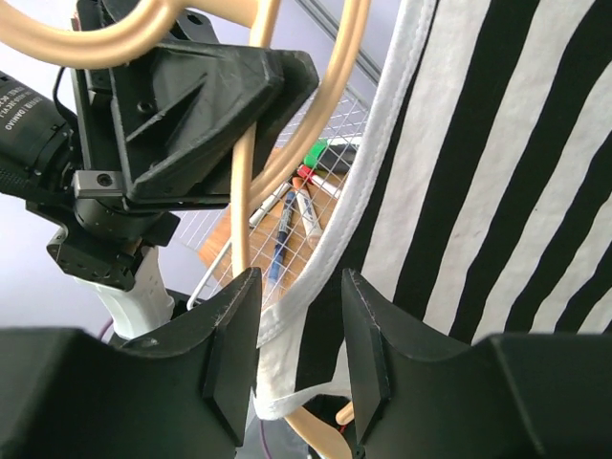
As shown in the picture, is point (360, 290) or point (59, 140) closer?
point (360, 290)

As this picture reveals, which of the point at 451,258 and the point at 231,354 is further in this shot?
the point at 451,258

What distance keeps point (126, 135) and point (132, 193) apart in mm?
24

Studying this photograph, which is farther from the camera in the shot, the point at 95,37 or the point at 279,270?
the point at 279,270

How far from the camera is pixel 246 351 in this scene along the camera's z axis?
4.18 inches

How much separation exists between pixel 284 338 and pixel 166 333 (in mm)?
81

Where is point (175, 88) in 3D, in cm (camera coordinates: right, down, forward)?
(-5.0, -5.3, 14.2)

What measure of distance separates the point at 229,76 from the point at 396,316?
87mm

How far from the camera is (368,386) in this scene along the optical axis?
8.3 centimetres

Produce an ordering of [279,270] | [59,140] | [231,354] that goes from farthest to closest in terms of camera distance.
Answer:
[279,270]
[59,140]
[231,354]

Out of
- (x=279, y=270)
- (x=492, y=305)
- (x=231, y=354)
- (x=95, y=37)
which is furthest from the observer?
(x=279, y=270)

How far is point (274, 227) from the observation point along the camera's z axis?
0.38m

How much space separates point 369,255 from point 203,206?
84 millimetres

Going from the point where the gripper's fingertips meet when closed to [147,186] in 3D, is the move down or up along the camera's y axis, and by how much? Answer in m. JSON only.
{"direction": "up", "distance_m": 0.034}

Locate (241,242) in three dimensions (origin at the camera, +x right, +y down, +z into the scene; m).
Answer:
(-0.025, 0.005, 0.144)

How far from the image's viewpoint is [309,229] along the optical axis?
1.007ft

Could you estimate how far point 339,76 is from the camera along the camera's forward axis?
12.7cm

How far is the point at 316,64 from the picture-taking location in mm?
937

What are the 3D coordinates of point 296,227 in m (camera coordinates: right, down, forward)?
(-0.010, -0.002, 0.346)

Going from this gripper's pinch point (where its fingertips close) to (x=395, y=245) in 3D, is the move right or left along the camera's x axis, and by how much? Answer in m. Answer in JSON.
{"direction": "right", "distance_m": 0.038}

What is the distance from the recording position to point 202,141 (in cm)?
12.7

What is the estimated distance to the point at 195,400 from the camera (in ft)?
0.20

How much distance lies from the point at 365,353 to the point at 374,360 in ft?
0.04

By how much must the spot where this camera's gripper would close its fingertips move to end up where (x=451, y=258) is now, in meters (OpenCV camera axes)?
(0.066, -0.005, 0.015)

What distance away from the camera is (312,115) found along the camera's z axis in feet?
0.44

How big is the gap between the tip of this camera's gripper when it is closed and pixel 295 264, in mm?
161

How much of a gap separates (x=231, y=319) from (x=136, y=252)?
0.844 feet
